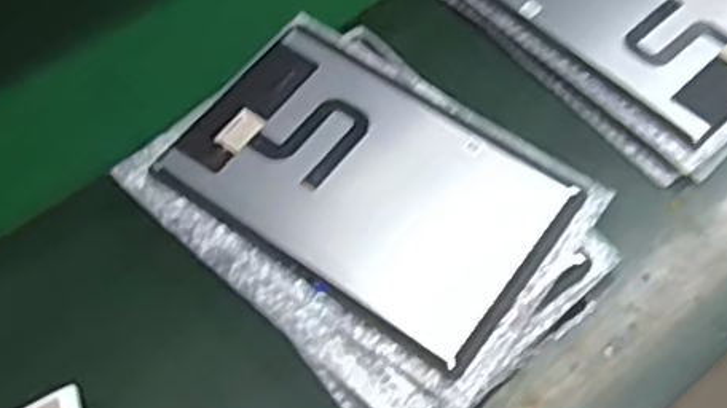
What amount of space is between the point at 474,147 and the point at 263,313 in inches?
7.10

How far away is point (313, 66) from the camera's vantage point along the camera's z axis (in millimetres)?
656

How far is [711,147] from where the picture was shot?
2.170 ft

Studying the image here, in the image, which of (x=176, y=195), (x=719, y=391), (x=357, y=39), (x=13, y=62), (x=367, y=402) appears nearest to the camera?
(x=367, y=402)

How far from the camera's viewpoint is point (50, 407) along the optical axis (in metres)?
0.544

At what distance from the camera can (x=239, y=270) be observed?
0.589 meters

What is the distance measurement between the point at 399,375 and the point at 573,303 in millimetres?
129

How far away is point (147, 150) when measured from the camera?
0.625 metres

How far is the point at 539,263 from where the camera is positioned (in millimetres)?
577

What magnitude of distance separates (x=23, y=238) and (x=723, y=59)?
21.23 inches

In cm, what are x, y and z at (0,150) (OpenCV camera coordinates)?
(-28.2, -4.2, 71.5)

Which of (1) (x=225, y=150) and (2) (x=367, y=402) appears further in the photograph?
(1) (x=225, y=150)

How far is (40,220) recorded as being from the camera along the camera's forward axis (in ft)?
2.148

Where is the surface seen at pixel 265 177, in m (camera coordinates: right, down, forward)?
(-0.065, -0.018, 0.606)

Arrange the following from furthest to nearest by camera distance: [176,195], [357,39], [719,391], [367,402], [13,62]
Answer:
[719,391], [13,62], [357,39], [176,195], [367,402]

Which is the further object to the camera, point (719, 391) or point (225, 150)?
point (719, 391)

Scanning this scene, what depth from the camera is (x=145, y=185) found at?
0.614m

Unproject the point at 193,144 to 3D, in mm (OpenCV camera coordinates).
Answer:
(-115, -41, 619)

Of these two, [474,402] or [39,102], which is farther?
[39,102]

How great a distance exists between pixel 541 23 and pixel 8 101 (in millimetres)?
423

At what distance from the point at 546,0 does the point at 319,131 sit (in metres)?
0.236

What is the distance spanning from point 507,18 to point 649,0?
11.5 cm

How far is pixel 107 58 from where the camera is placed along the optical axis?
724 mm
